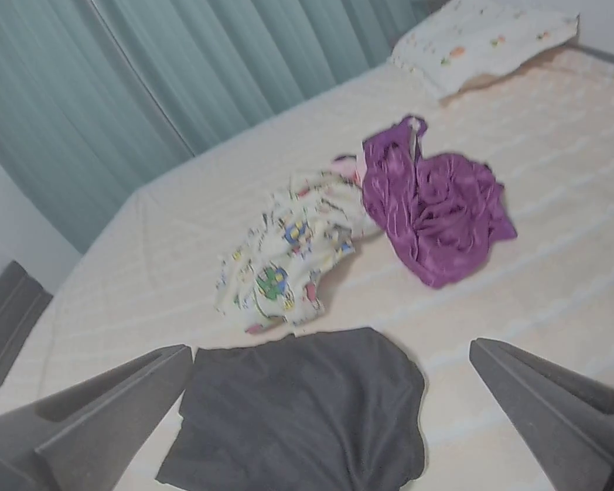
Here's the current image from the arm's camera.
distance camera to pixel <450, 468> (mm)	236
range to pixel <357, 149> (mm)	706
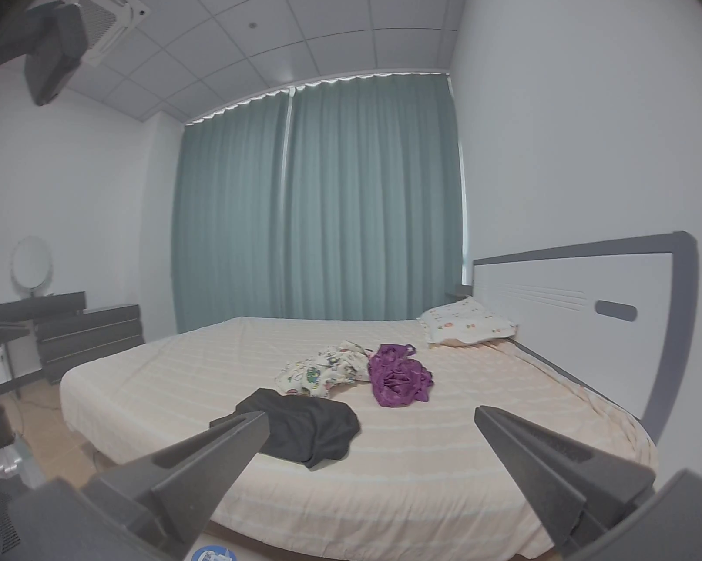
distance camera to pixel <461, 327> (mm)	1004
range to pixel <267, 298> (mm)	2187
